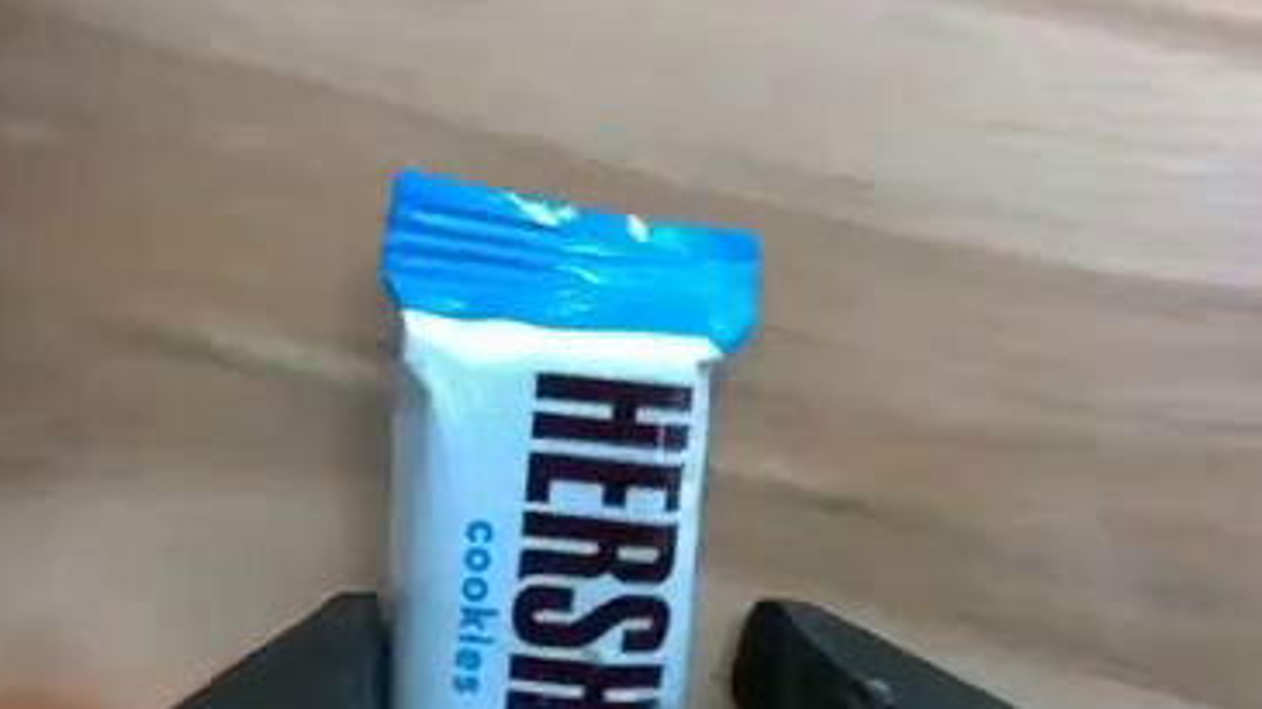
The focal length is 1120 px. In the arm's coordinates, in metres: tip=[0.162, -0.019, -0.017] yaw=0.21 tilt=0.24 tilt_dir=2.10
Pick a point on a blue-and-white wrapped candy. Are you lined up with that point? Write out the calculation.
Blue-and-white wrapped candy: pixel (551, 658)
Spot straight below the gripper: (598, 654)
Gap right in the image ≈ -0.004 m
Gap up in the image ≈ 0.005 m
Image right, in the arm's axes = (cos(yaw), sin(yaw)) = (cos(0.21), sin(0.21)) = (0.978, 0.208)
Image up, in the arm's axes = (-sin(yaw), cos(yaw)) = (-0.208, 0.978)
Move = gap right × image right + gap up × image up = -0.004 × (0.978, 0.208) + 0.005 × (-0.208, 0.978) = (-0.005, 0.004) m
Goal = tip + move = (0.162, -0.019) + (-0.005, 0.004) = (0.157, -0.015) m
Distance to move = √((-0.005)² + 0.004²) = 0.006 m
Lined up (within 0.02 m)? 0.006 < 0.02, so yes
